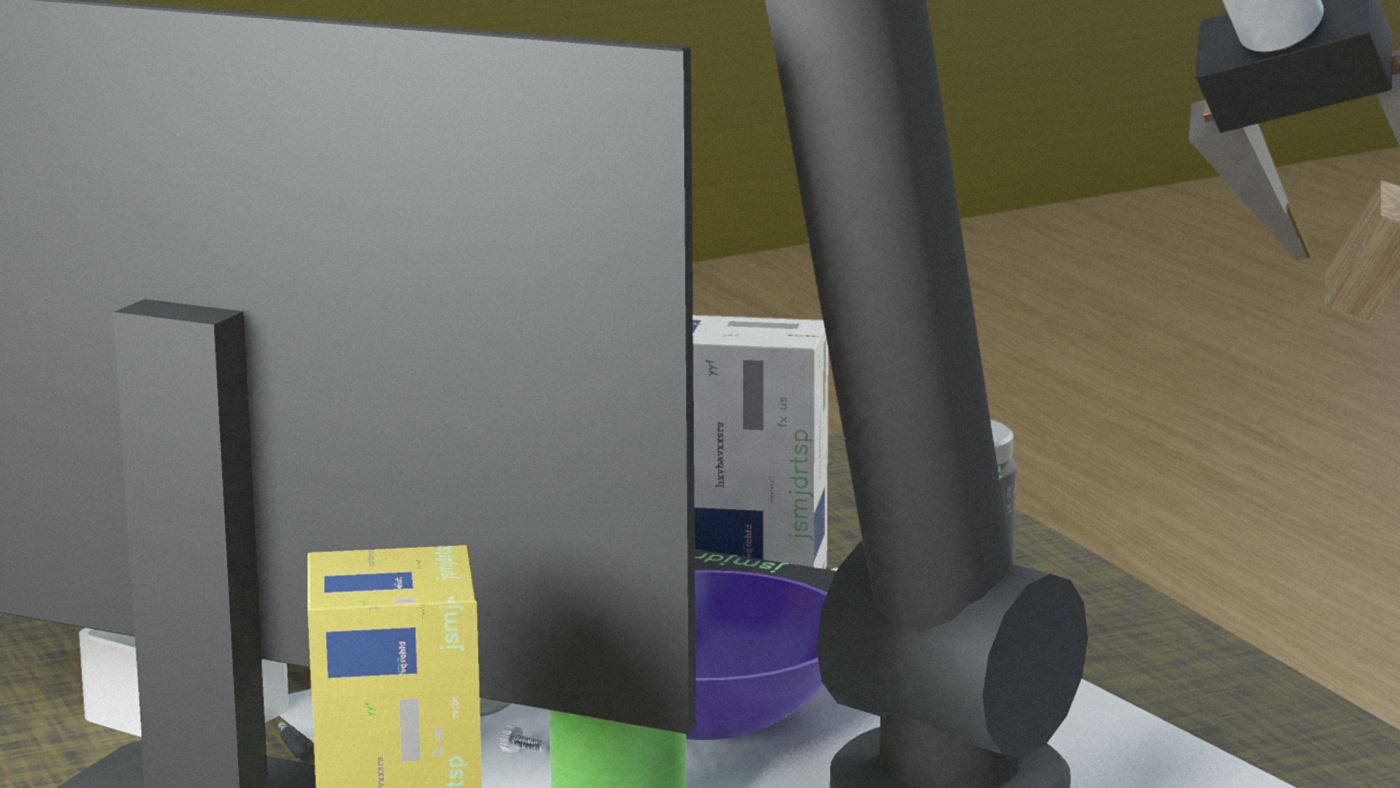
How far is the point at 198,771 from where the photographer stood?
1.48 meters

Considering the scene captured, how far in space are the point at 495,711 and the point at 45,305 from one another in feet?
1.11

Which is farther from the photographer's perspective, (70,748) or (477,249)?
(70,748)

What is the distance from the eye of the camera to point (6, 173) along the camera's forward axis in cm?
145.9

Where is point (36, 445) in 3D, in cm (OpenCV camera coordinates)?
(-32.4, 2.5, 149.6)

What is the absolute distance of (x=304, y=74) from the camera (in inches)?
54.09

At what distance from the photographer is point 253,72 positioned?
138.5 cm

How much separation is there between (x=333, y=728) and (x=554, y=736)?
22.3 cm

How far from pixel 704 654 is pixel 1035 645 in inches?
11.73

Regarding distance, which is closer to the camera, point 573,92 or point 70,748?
point 573,92

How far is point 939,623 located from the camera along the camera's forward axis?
1461 millimetres

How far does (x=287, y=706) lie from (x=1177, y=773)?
0.48 metres

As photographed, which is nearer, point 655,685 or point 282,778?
point 655,685

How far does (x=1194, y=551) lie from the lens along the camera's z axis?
4304 mm

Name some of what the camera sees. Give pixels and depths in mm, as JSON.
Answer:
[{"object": "plug", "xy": [294, 742], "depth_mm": 1622}]

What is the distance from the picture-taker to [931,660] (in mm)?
1461

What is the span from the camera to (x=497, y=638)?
55.65 inches

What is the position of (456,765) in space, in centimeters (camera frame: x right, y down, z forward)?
(-10.3, 15.8, 130.0)
